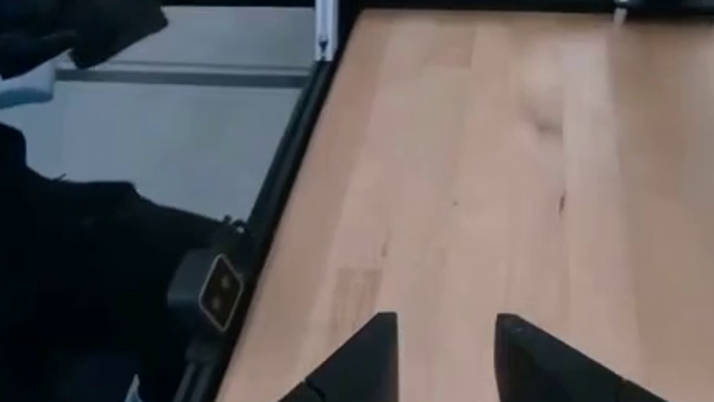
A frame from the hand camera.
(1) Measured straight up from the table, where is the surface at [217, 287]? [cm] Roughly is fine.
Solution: 4
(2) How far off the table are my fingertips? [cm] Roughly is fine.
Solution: 24
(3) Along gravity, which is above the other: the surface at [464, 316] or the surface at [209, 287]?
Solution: surface at [209, 287]
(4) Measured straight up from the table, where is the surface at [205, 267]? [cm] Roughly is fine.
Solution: 6
